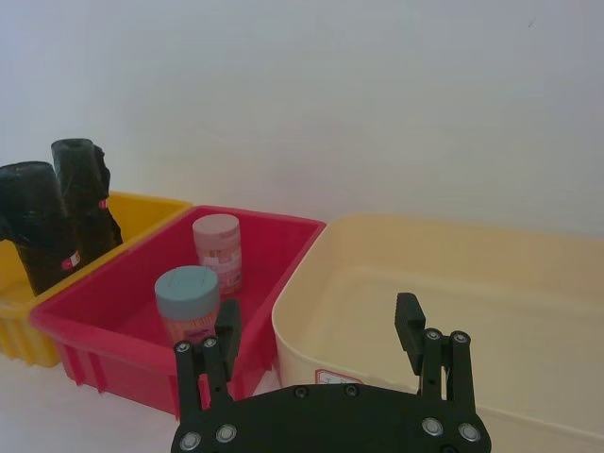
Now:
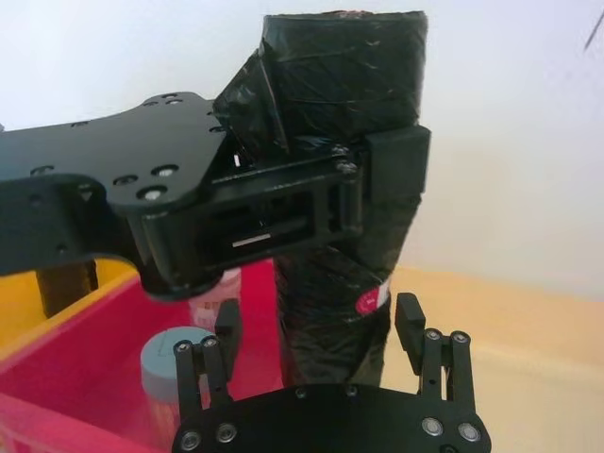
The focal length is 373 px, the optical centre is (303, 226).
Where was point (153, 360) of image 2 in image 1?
[164, 288]
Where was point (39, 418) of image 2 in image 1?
[84, 329]
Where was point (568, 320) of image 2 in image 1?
[536, 256]
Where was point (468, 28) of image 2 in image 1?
out of view
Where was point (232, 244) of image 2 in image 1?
moved
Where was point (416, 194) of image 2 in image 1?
moved
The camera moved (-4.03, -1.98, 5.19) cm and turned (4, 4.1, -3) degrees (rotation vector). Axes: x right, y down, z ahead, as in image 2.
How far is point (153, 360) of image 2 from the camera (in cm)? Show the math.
In image 1: (164, 288)
Lens distortion: small
Without the rotation = (164, 288) rotated by (-4, -4.1, 3) degrees = (127, 309)
Disparity in y = 309 - 360 = -51 px
Pixels from centre = 309 - 226 = 83 px
Depth = (focal length × move down - pixels from centre × move ahead) / disparity = (373 × (-1.98) - 83 × 5.19) / (-51) = (-738.54 - 430.77) / (-51) = -1169.31 / (-51) = 22.9 cm
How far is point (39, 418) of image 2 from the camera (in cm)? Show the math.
In image 1: (84, 329)
Lens distortion: small
Without the rotation = (84, 329) rotated by (-4, -4.1, 3) degrees = (35, 350)
Disparity in y = 350 - 418 = -68 px
Pixels from centre = 350 - 226 = 124 px
Depth = (focal length × move down - pixels from centre × move ahead) / disparity = (373 × (-1.98) - 124 × 5.19) / (-68) = (-738.54 - 643.56) / (-68) = -1382.1 / (-68) = 20.3 cm
